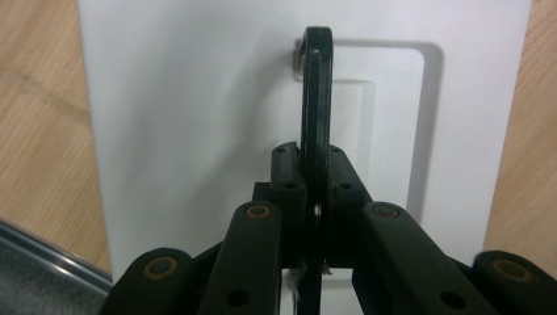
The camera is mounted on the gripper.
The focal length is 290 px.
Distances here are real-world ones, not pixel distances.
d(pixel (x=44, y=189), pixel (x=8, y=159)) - 2.4 cm
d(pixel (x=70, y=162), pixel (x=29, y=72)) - 5.0 cm
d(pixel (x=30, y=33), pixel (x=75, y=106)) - 4.0 cm
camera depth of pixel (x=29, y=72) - 14.9 cm
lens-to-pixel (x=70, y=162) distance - 16.0 cm
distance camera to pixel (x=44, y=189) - 16.4 cm
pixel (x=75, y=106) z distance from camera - 15.3 cm
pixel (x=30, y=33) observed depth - 14.4 cm
